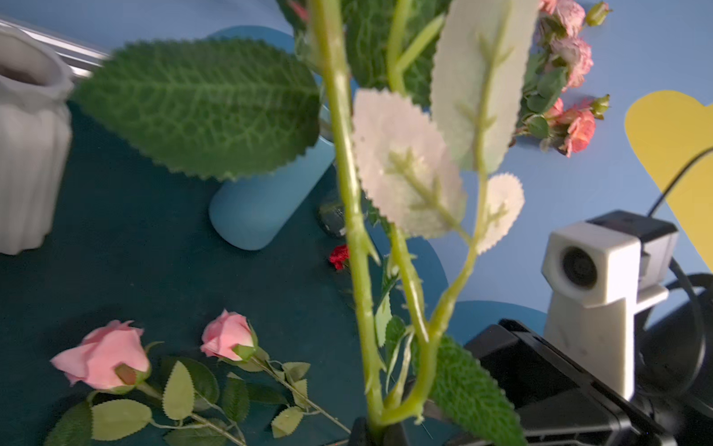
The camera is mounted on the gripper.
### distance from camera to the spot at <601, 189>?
About 51.2 centimetres.

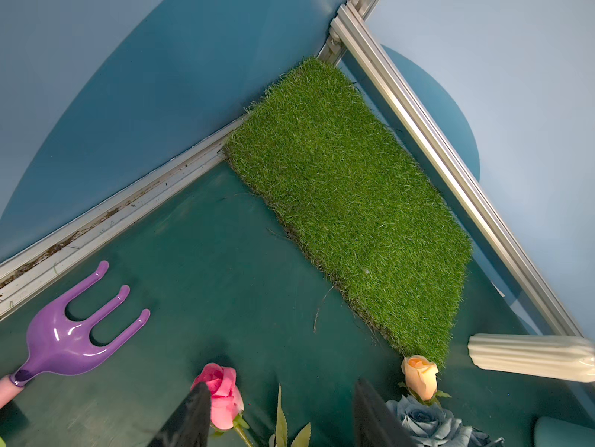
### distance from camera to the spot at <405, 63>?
About 45.7 centimetres.

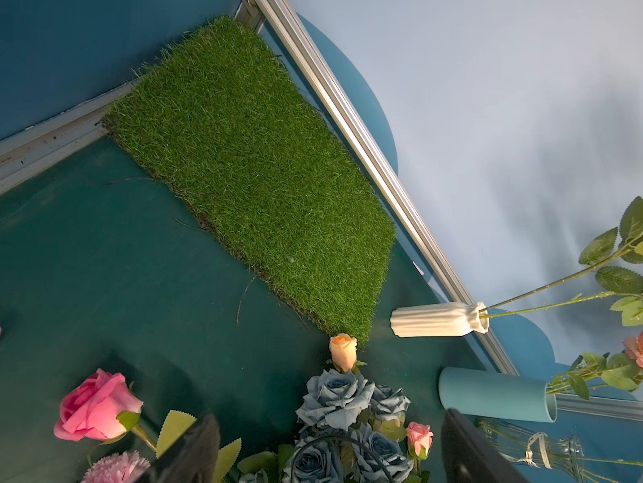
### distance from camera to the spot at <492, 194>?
About 49.6 centimetres.

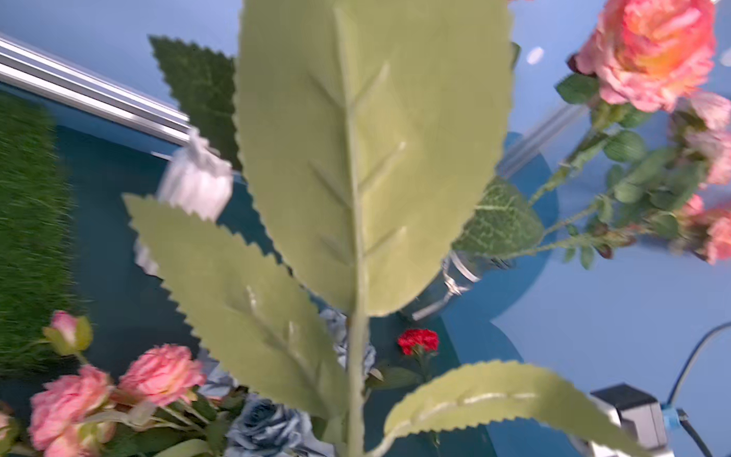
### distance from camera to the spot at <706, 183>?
About 52.9 centimetres.

